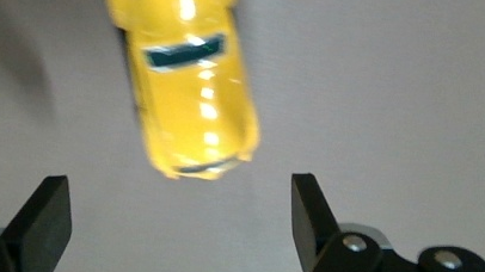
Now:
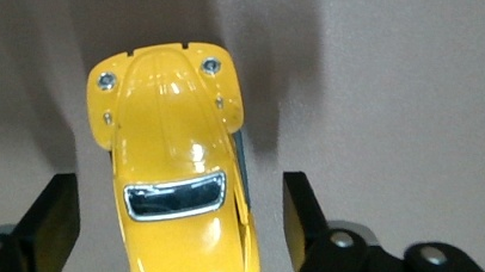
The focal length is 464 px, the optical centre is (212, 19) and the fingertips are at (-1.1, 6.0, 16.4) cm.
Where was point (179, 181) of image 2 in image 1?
[189, 40]
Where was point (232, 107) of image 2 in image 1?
out of view
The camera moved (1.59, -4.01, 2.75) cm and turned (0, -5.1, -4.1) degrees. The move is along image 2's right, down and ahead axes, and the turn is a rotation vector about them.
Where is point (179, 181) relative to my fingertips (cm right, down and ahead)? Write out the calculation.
In image 1: (189, 40)
Lens distortion: small
With the camera's turn undone = (189, 40) rotated by (0, 5.1, 4.1) degrees = (229, 40)
Parallax in y = 40 - 181 = -141 px
Pixels from centre = 40 - 19 = 21 px
Depth = (focal length * move down - pixels from centre * move ahead) / parallax = (464 * (-4.01) - 21 * 2.75) / (-141) = (-1860.64 - 57.75) / (-141) = -1918.39 / (-141) = 13.6 cm
Right of the camera = (x - centre x) * depth / focal length = (179 - 212) * 13.6 / 464 = -1.0 cm
Down from the camera = (y - centre y) * depth / focal length = (181 - 19) * 13.6 / 464 = 4.7 cm
Offset = (right, down, depth) - fingertips = (-1.0, 4.7, 13.6) - (-1.1, 6.0, 16.4) = (0.1, -1.3, -2.8) cm
Between the fingers? maybe
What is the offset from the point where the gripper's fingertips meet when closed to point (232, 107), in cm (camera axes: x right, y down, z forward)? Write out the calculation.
In image 1: out of view, so can't triangulate
Estimated depth: about 14.5 cm
Right of the camera = (x - centre x) * depth / focal length = (232 - 212) * 14.5 / 464 = 0.6 cm
Down from the camera = (y - centre y) * depth / focal length = (107 - 19) * 14.5 / 464 = 2.8 cm
Offset = (right, down, depth) - fingertips = (0.6, 2.8, 14.5) - (-1.1, 6.0, 16.4) = (1.7, -3.2, -1.9) cm
Between the fingers? no
